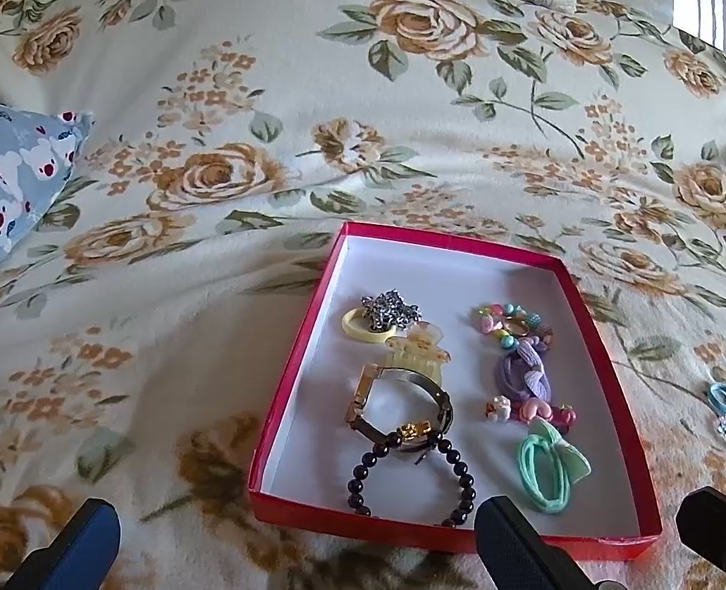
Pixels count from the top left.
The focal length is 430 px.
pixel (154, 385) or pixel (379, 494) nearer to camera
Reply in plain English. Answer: Pixel (379, 494) is closer.
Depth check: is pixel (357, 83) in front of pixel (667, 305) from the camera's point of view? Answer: No.
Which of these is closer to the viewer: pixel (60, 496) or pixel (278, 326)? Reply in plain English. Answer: Pretty sure it's pixel (60, 496).
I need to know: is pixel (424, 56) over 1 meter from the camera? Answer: No.
